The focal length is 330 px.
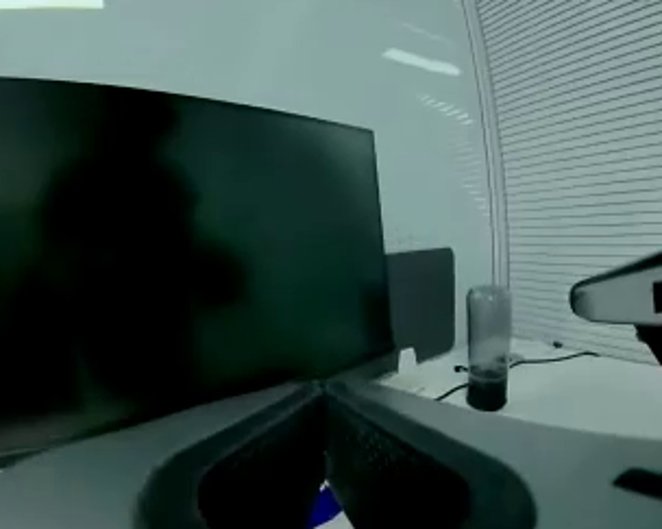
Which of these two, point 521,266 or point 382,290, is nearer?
point 382,290

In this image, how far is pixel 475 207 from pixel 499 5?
0.600 m

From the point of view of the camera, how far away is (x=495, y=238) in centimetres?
83.1

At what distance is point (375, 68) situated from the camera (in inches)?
25.39

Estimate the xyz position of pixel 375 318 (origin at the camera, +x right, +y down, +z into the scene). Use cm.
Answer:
(6.9, 8.5, 50.7)

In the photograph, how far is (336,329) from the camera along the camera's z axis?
1.505 ft

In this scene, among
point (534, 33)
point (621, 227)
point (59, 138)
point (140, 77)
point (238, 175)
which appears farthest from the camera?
point (534, 33)

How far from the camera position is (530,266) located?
779mm

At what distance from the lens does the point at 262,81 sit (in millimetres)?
533

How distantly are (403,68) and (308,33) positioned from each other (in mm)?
251

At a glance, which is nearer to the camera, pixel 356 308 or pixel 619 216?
pixel 356 308

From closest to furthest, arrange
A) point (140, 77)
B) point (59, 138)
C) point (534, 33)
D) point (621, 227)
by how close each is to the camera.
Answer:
1. point (59, 138)
2. point (140, 77)
3. point (621, 227)
4. point (534, 33)

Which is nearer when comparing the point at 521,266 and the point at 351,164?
the point at 351,164

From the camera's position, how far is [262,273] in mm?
385

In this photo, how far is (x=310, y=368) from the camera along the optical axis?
1.408 feet

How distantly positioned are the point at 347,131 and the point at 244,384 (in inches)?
14.91

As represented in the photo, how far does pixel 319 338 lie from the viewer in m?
0.439

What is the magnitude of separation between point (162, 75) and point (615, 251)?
955 millimetres

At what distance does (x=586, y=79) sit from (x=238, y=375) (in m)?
0.903

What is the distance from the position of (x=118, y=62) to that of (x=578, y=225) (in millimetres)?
985

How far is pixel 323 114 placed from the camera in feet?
1.959

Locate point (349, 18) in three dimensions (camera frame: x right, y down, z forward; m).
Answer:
(0.043, -0.542, 0.604)

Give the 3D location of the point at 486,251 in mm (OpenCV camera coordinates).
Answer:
(412, -28, 823)
